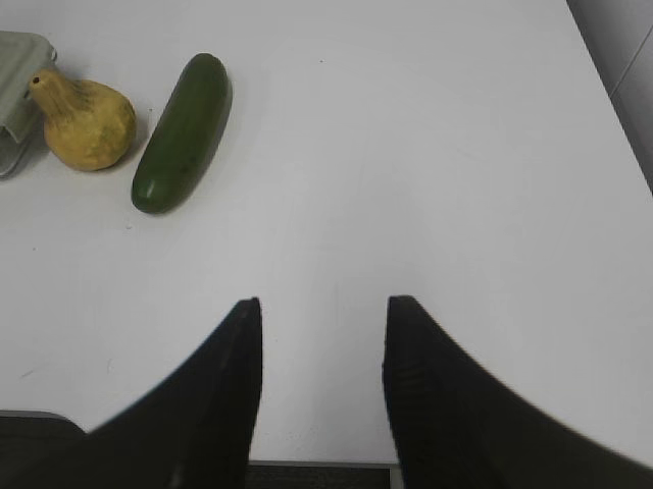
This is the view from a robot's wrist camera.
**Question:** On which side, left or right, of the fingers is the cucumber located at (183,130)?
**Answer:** Left.

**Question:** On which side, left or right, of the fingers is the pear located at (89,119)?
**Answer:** Left.

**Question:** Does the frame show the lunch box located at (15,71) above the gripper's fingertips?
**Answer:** Yes.

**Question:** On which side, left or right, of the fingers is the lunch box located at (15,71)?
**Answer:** Left.

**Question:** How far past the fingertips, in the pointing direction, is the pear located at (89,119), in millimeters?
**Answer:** 300 millimeters.

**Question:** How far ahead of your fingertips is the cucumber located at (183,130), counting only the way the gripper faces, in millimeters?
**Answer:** 316 millimeters.

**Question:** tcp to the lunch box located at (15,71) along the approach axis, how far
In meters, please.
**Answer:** 0.339 meters.

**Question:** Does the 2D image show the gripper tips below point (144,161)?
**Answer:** Yes.

